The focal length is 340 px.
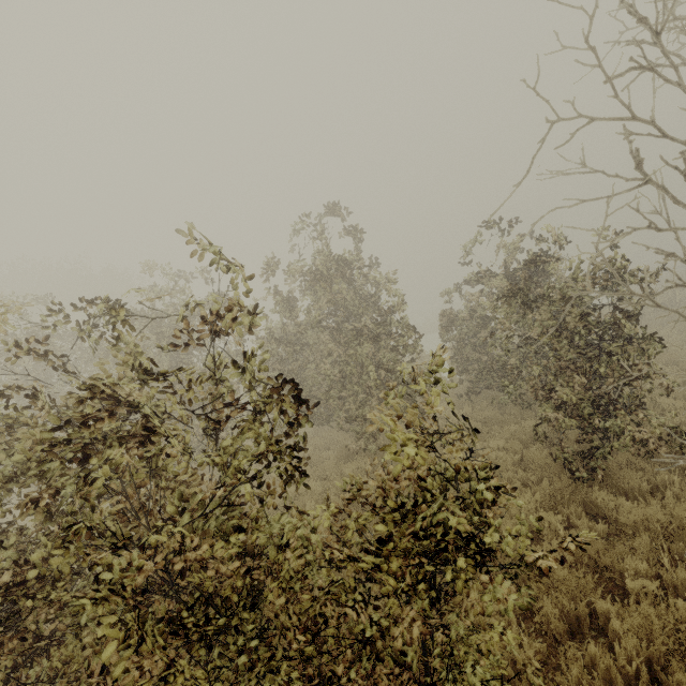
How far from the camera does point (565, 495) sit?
5543 millimetres

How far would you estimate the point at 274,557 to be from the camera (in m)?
2.24

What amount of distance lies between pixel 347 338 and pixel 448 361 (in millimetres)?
9891

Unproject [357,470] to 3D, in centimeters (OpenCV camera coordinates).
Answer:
(39, 339, 916)

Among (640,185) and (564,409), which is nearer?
(640,185)

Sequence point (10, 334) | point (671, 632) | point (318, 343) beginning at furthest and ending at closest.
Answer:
point (10, 334) → point (318, 343) → point (671, 632)

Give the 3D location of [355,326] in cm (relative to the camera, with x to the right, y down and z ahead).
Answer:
(34, -46, 951)

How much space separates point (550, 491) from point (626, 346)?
2896 mm

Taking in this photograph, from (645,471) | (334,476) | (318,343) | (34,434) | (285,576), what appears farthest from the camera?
(318,343)

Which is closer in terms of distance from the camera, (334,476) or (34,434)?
(34,434)

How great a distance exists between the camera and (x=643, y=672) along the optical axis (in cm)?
326

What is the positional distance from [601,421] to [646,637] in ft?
10.0

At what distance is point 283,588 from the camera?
2.15 meters

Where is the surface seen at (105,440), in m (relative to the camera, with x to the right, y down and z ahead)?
(-1.70, 0.69, 2.45)

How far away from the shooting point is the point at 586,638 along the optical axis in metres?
3.88

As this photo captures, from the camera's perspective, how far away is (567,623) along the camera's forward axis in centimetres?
401

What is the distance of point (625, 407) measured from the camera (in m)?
5.89

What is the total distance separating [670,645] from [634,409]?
11.6 feet

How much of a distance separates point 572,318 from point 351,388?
5752 millimetres

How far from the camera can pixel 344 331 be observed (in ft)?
36.2

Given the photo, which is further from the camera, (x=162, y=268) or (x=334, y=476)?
(x=162, y=268)

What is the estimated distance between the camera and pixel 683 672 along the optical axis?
11.0 ft
